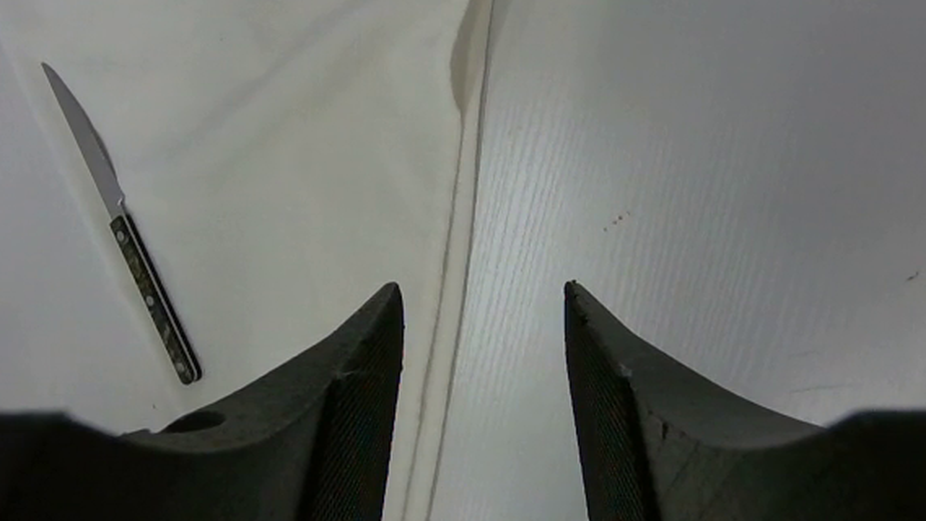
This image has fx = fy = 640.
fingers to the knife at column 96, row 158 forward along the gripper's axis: 20.8 cm.
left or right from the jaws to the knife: Left.
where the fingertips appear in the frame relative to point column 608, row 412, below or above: Above.
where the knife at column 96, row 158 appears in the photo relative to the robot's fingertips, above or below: Above.
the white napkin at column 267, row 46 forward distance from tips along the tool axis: 19.7 cm.
